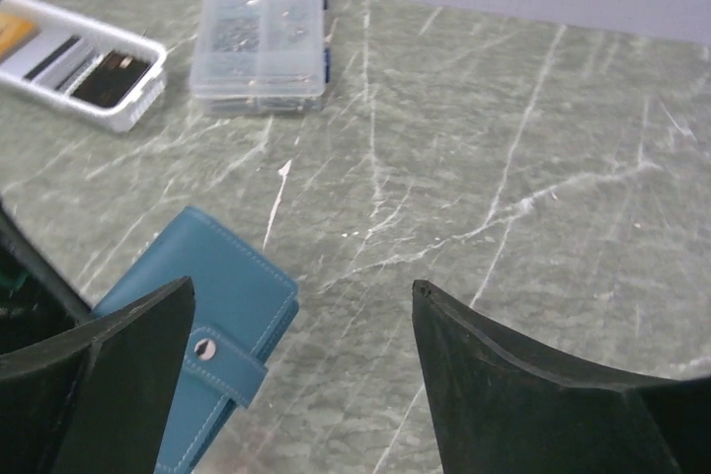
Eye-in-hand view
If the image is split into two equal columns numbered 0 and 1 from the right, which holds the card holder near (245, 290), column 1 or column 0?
column 1
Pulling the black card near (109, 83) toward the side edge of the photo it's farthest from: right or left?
right
